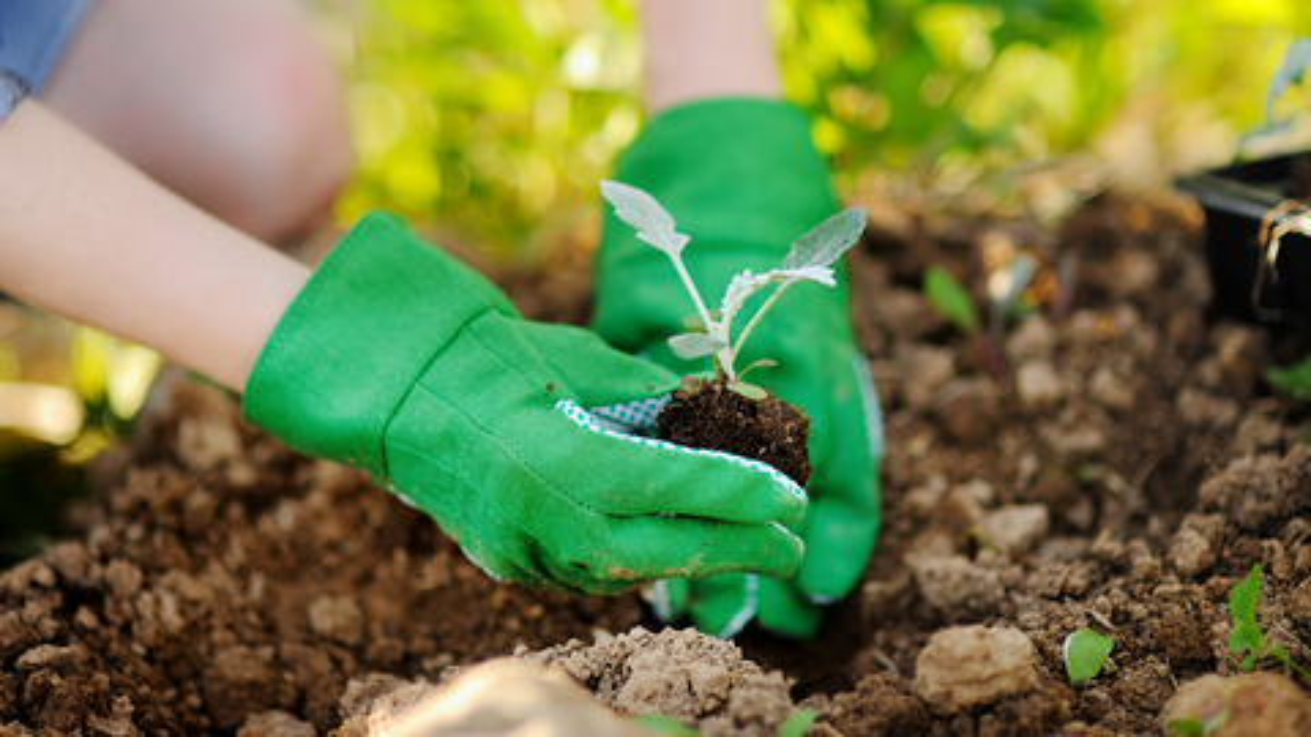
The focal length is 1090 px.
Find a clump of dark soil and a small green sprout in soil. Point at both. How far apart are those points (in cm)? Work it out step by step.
Clump of dark soil: at (738, 424), depth ≈ 40.7 cm
Small green sprout in soil: at (741, 285), depth ≈ 40.0 cm
Difference across the image ≈ 5.1 cm
Depth difference = 40.7 - 40.0 = 0.7 cm
Total distance = sqrt(difference across the image^2 + depth difference^2) = sqrt(5.1^2 + 0.7^2) = 5.1 cm
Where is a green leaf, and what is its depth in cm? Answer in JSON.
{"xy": [645, 217], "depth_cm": 40.5}
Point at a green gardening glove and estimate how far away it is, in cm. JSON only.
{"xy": [506, 427], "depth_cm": 40.9}
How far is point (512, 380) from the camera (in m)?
0.42
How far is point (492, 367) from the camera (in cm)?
42.4
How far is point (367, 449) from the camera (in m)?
0.43
